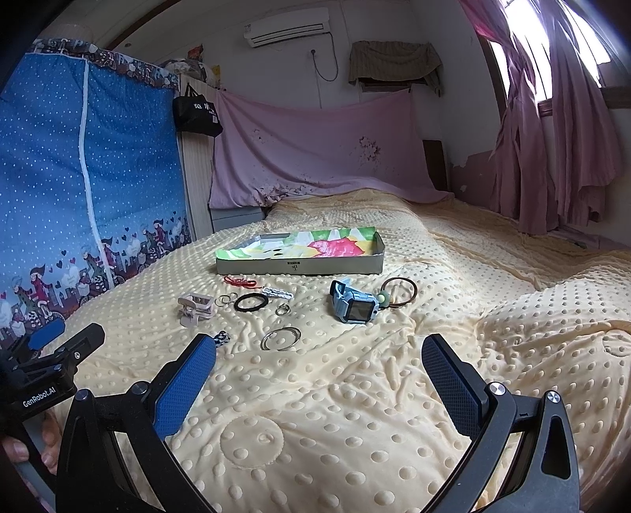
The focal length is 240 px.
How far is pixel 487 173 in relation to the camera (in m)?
1.126

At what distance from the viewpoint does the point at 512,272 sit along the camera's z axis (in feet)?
1.558

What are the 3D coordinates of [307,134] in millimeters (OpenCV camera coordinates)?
(-79, -1068, 1765)

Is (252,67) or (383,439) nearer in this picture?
(383,439)

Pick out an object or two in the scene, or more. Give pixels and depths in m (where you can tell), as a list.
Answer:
- shallow grey cardboard tray (299, 268): 0.448 m
- thin silver bangle (280, 338)
- bed (355, 414): 0.161 m
- small silver ring (282, 310)
- green bead (382, 298): 0.331 m

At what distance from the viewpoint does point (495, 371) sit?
19.5 centimetres

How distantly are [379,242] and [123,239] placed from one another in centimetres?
106.5

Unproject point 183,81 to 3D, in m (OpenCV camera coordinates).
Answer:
(-0.965, -1.336, 1.170)

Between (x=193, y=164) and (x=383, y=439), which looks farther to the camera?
(x=193, y=164)

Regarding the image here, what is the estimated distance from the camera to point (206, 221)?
164.7 centimetres

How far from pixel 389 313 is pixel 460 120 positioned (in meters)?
1.762

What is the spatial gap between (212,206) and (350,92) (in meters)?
1.476

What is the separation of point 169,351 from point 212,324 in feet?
0.253

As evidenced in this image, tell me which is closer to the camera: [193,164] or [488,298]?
[488,298]

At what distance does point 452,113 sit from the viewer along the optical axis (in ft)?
4.524

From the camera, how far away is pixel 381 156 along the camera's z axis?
174.3 cm

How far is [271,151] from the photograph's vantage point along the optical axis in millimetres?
1744

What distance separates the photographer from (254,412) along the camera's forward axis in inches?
6.55
